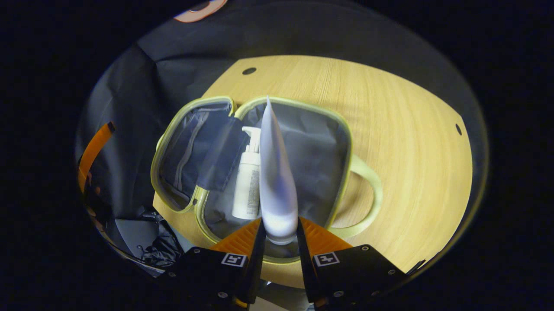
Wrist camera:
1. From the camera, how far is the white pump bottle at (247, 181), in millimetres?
Roughly 224 millimetres
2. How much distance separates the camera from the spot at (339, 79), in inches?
Roughly 12.0 inches
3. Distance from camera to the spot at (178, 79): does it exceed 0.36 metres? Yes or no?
Yes
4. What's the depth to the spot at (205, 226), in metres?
Roughly 0.192 metres
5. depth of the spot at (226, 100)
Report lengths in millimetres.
Roughly 280 millimetres
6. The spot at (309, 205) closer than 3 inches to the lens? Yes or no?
No
